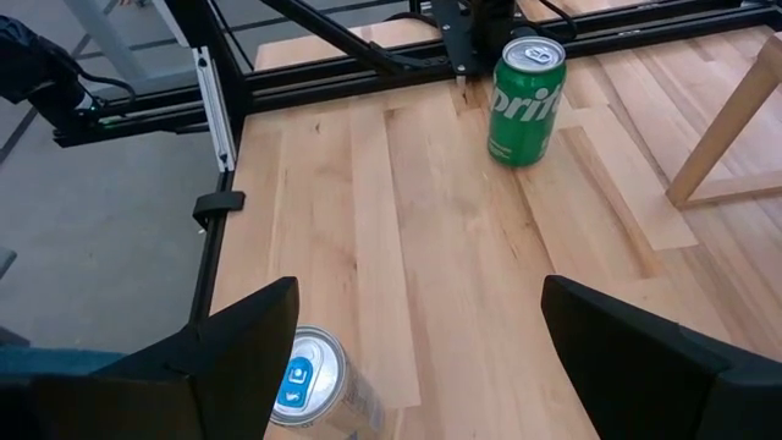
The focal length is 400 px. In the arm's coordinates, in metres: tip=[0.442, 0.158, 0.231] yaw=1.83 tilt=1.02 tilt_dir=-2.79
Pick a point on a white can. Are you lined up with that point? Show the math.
White can: pixel (326, 405)
Where the gripper would land if it went straight down: (450, 439)
Error right in the picture ≈ -0.058 m
Error up in the picture ≈ -0.003 m
Picture right, in the arm's axes = (cos(yaw), sin(yaw)) = (cos(1.83), sin(1.83)) = (-0.256, 0.967)
Picture up, in the arm's axes = (-sin(yaw), cos(yaw)) = (-0.967, -0.256)
Move = error right × picture right + error up × picture up = -0.058 × (-0.256, 0.967) + (-0.003) × (-0.967, -0.256) = (0.018, -0.055) m
Target = tip + move = (0.442, 0.158) + (0.018, -0.055) = (0.460, 0.103) m
Distance to move = √(0.018² + (-0.055)²) = 0.058 m
Lined up (within 0.02 m)? 0.058 ≥ 0.02, so no
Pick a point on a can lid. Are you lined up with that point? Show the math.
Can lid: pixel (533, 54)
Where the gripper would land if it went straight down: (450, 439)
Error right in the picture ≈ 0.106 m
Error up in the picture ≈ 0.288 m
Picture right, in the arm's axes = (cos(yaw), sin(yaw)) = (cos(1.83), sin(1.83)) = (-0.256, 0.967)
Picture up, in the arm's axes = (-sin(yaw), cos(yaw)) = (-0.967, -0.256)
Move = error right × picture right + error up × picture up = 0.106 × (-0.256, 0.967) + 0.288 × (-0.967, -0.256) = (-0.306, 0.029) m
Target = tip + move = (0.442, 0.158) + (-0.306, 0.029) = (0.136, 0.187) m
Distance to move = √((-0.306)² + 0.029²) = 0.307 m
Lined up (within 0.02 m)? 0.307 ≥ 0.02, so no
